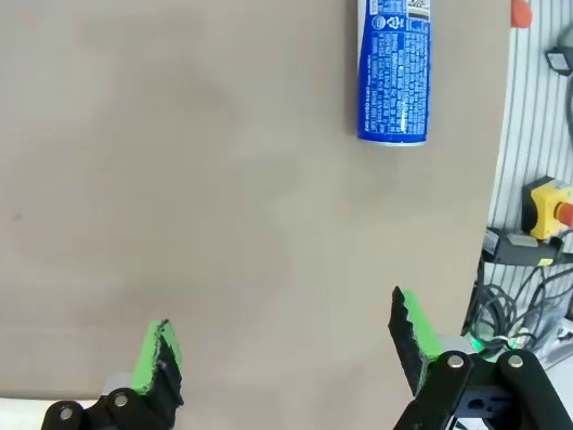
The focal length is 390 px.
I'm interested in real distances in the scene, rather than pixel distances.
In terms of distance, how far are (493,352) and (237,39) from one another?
1.934 feet

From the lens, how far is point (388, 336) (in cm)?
37.2

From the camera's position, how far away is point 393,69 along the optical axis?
0.778 feet

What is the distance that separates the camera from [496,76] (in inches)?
12.62

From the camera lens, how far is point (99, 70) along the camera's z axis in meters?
0.228

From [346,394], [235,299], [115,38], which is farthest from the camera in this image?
[346,394]

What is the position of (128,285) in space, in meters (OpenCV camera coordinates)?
(-0.120, 0.053, 0.278)

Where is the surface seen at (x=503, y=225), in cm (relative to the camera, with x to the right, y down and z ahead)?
(34.8, 1.9, 56.7)

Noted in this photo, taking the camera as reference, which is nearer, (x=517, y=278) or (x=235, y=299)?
(x=235, y=299)

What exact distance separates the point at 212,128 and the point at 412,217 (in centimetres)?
18.8

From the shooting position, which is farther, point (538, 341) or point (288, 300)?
point (538, 341)

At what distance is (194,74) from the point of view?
0.816ft

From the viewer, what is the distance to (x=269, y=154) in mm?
282

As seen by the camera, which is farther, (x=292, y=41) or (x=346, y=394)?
(x=346, y=394)

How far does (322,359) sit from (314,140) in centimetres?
20.4

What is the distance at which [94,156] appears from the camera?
0.245 m

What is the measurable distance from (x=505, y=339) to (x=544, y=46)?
1.584 feet

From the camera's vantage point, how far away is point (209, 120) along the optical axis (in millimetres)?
261

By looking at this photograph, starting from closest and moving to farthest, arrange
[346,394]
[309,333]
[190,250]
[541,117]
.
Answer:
1. [190,250]
2. [309,333]
3. [346,394]
4. [541,117]

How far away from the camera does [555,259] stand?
22.43 inches

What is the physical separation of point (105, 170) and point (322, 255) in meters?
0.180

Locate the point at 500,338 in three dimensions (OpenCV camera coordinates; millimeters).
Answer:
(351, 205, 558)

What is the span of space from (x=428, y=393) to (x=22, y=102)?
0.915 ft
